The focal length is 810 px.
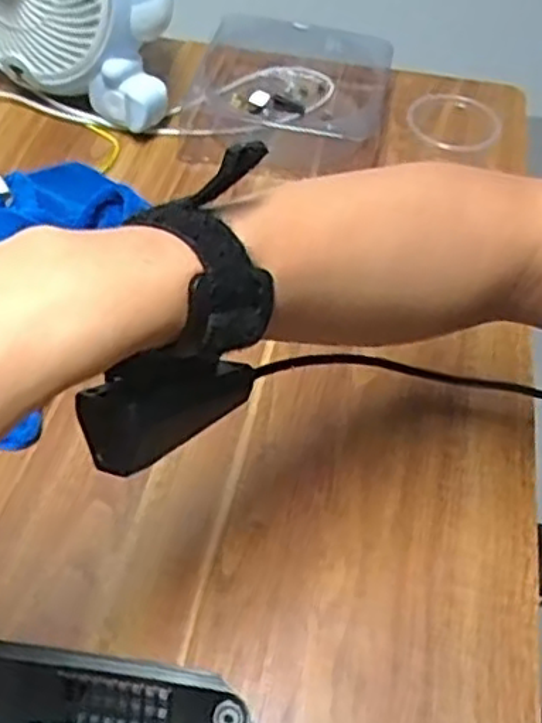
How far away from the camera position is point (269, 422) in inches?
20.20

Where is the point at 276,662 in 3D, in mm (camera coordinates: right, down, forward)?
(2, 150, 423)

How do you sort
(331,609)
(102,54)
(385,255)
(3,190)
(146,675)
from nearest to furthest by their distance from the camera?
(385,255) < (146,675) < (331,609) < (3,190) < (102,54)

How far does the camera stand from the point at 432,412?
1.706ft

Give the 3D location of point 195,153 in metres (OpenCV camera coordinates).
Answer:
(-0.065, -0.180, 0.686)

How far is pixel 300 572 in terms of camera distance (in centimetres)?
45.4

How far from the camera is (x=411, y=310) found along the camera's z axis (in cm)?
34.2

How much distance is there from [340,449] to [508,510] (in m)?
0.101

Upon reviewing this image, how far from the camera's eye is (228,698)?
358 millimetres

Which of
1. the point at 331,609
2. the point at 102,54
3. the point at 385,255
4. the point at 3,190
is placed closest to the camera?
the point at 385,255

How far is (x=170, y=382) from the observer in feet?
1.010

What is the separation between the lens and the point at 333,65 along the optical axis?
78.9 cm

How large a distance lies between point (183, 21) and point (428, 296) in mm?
619

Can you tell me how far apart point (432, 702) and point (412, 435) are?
15.2cm

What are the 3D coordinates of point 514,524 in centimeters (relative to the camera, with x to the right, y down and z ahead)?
(13.8, 9.1, 48.2)

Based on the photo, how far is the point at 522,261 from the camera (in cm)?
34.8

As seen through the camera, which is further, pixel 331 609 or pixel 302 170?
pixel 302 170

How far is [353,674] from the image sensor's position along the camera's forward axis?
0.424 metres

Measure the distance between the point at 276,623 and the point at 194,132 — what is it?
426mm

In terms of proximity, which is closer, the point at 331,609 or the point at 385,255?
the point at 385,255

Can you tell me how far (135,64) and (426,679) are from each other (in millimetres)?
515

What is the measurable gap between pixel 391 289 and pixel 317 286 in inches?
1.53

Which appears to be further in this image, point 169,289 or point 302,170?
point 302,170
